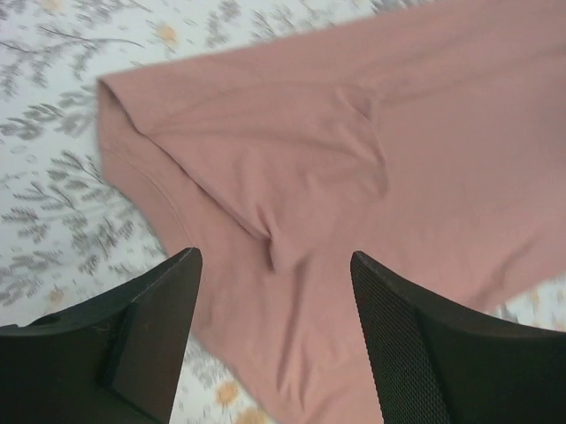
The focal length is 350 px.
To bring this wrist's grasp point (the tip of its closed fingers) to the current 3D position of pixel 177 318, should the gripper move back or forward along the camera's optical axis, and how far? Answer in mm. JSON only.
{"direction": "back", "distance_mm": 33}

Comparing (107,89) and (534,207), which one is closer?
(107,89)

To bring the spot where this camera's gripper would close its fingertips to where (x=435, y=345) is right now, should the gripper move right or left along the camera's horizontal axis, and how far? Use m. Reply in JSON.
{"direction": "right", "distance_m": 0.033}

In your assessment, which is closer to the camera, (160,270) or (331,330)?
(160,270)

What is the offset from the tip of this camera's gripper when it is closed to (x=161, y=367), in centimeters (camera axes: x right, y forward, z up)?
(-3.2, -4.8, -2.7)

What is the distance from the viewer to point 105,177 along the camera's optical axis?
0.296 metres

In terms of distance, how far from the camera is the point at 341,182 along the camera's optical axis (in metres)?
0.350

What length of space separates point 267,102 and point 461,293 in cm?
29.8

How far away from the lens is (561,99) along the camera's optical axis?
42.3 cm

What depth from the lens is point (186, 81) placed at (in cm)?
31.2

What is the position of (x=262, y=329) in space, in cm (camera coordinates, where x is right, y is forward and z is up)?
(-1.3, 33.0, -10.8)

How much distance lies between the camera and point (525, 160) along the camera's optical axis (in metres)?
0.410

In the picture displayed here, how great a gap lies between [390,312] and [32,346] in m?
0.080

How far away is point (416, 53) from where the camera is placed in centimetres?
36.5

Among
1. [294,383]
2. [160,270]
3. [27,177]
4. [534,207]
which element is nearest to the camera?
[160,270]

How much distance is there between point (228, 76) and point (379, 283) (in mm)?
275

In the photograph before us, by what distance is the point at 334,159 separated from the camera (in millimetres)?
348

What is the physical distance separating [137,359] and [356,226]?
0.968 ft

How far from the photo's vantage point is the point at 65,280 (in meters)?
0.288

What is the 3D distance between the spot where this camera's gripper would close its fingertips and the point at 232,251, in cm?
17.9

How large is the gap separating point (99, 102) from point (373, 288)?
285 millimetres

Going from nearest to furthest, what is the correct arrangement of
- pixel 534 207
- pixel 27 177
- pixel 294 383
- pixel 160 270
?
pixel 160 270
pixel 27 177
pixel 294 383
pixel 534 207

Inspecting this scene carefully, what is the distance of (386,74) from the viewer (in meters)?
0.359

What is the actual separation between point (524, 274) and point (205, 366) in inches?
14.97

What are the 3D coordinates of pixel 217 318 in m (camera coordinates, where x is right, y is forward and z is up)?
(-0.054, 0.321, -0.096)

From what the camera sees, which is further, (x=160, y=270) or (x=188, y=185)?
(x=188, y=185)

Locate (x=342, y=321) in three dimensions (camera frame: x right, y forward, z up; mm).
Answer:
(68, 351, -107)
